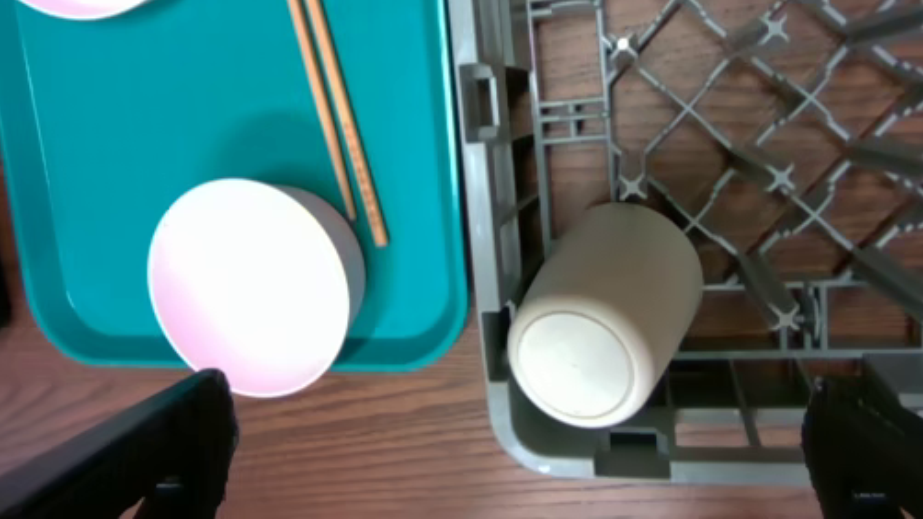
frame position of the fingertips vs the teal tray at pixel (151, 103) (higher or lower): Lower
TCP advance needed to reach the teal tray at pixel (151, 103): 28 cm
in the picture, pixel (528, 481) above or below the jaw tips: Below
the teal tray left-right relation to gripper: Left
